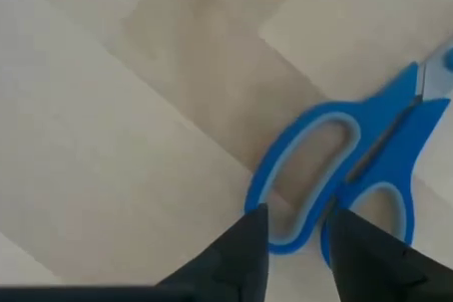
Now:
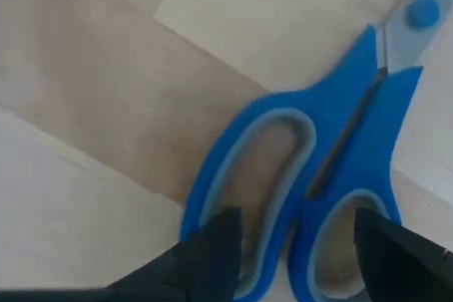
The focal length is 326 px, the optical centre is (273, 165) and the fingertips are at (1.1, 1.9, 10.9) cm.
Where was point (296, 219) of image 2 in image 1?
[335, 196]
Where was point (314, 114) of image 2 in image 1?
[362, 120]
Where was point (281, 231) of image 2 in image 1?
[322, 202]
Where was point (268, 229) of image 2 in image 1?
[310, 202]
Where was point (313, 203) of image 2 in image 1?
[349, 186]
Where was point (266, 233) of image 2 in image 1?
[308, 205]
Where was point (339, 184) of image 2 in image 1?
[371, 176]
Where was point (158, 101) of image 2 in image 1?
[248, 93]
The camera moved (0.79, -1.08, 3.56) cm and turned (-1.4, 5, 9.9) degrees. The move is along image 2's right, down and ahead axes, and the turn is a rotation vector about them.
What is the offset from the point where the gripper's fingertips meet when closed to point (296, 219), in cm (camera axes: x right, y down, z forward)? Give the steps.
Match in image 1: (335, 196)
Lens distortion: small
With the camera's turn undone = (335, 196) rotated by (1.4, -5, -9.9) degrees = (310, 179)
Disparity in y = 179 - 219 = -40 px
Pixels from centre = 179 - 165 = 14 px
Depth = (focal length * move down - pixels from centre * move ahead) / disparity = (326 * (-1.08) - 14 * 3.56) / (-40) = (-352.08 - 49.84) / (-40) = -401.92 / (-40) = 10.0 cm
Right of the camera = (x - centre x) * depth / focal length = (296 - 273) * 10.0 / 326 = 0.7 cm
Down from the camera = (y - centre y) * depth / focal length = (219 - 165) * 10.0 / 326 = 1.7 cm
Offset = (right, down, depth) - fingertips = (0.7, 1.7, 10.0) - (1.1, 1.9, 10.9) = (-0.4, -0.2, -0.9) cm
If I closed now, would that point be between the fingertips? yes
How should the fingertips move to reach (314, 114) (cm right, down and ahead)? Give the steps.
Match in image 1: (362, 120)
Lens distortion: small
With the camera's turn undone = (362, 120) rotated by (1.4, -5, -9.9) degrees = (323, 101)
Disparity in y = 101 - 114 = -13 px
Pixels from centre = 101 - 165 = -64 px
Depth = (focal length * move down - pixels from centre * move ahead) / disparity = (326 * (-1.08) - (-64) * 3.56) / (-13) = (-352.08 - (-227.84)) / (-13) = -124.24 / (-13) = 9.6 cm
Right of the camera = (x - centre x) * depth / focal length = (314 - 273) * 9.6 / 326 = 1.2 cm
Down from the camera = (y - centre y) * depth / focal length = (114 - 165) * 9.6 / 326 = -1.5 cm
Offset = (right, down, depth) - fingertips = (1.2, -1.5, 9.6) - (1.1, 1.9, 10.9) = (0.1, -3.4, -1.3) cm
If I closed now, would that point be between the fingertips? no
